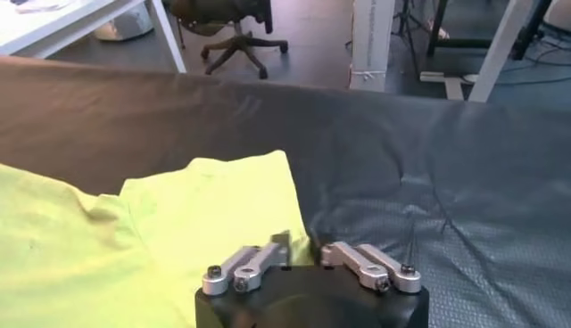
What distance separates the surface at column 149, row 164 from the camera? 30.8 cm
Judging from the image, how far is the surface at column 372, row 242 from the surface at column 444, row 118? 17.1 cm
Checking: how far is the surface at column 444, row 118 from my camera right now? 30.9 cm
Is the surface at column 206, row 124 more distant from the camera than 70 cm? No
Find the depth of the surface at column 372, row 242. 22.6 cm
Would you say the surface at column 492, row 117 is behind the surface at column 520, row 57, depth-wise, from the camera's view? No
